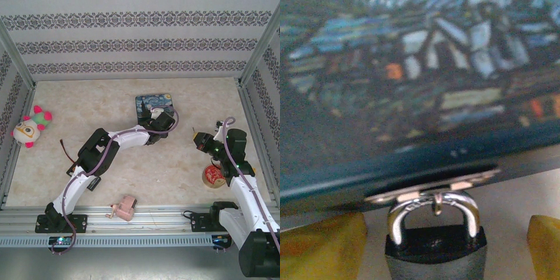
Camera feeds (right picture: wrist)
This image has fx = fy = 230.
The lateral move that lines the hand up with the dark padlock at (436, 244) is 0.4 centimetres to the left.
